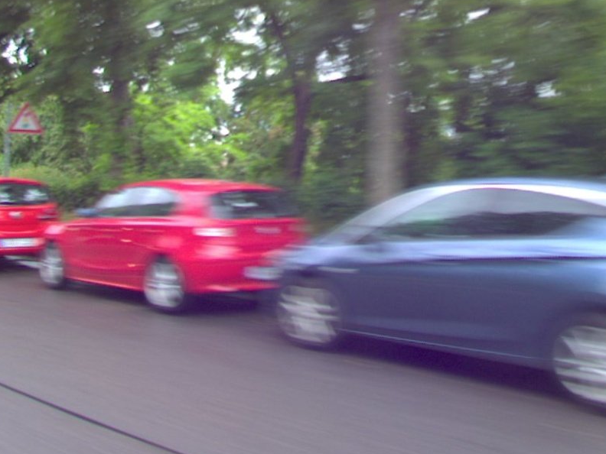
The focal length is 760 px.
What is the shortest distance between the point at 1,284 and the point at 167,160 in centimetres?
1546

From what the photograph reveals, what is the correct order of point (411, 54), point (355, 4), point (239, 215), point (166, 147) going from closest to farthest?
point (239, 215)
point (355, 4)
point (411, 54)
point (166, 147)

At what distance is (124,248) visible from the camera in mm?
8752

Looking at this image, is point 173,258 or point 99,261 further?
point 99,261

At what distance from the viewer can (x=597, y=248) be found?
4.62 meters

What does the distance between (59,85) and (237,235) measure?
8084 mm

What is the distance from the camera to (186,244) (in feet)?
26.4

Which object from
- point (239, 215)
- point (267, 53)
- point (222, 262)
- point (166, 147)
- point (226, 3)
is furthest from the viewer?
point (166, 147)

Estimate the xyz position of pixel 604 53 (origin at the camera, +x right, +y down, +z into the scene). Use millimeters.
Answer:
(3839, -2139, 9447)

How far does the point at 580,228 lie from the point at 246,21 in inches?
298

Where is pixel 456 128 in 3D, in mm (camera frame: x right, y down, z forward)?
(3204, -2015, 15770)

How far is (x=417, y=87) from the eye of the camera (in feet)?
54.8

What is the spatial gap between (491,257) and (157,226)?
432cm

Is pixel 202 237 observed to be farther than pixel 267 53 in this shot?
No

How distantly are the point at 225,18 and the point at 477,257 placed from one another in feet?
20.6

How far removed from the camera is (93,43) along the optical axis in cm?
1398

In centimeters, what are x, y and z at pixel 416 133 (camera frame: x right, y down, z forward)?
(249, -200, 1656)

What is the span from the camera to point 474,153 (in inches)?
512

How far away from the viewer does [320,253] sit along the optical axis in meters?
6.32

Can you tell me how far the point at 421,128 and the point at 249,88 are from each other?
16.9 ft

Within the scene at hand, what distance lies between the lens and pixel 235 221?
26.5 feet

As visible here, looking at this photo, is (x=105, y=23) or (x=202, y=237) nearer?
(x=202, y=237)

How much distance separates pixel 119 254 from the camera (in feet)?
28.8
